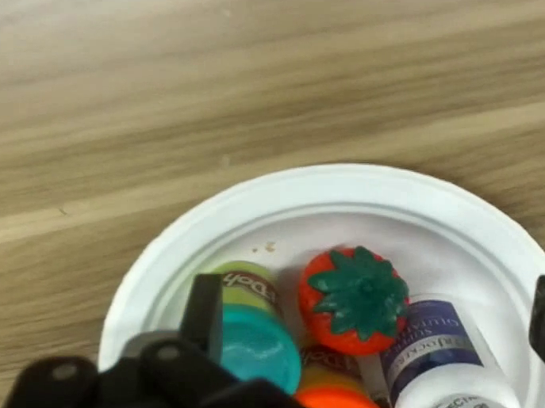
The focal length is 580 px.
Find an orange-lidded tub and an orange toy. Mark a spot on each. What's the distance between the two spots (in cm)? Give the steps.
Orange-lidded tub: pixel (339, 406), depth ≈ 22.6 cm
Orange toy: pixel (318, 322), depth ≈ 23.4 cm
Gap across the image ≈ 3.2 cm
Depth gap = 23.4 − 22.6 = 0.8 cm
Total distance = √(gap across the image² + depth gap²) = √(3.2² + 0.8²) = 3.3 cm
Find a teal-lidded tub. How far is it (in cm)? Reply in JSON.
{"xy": [260, 349], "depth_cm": 21.8}
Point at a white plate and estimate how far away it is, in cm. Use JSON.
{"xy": [346, 177], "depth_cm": 22.9}
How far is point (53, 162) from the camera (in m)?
0.248
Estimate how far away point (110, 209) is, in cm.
25.6
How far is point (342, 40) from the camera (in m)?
0.227
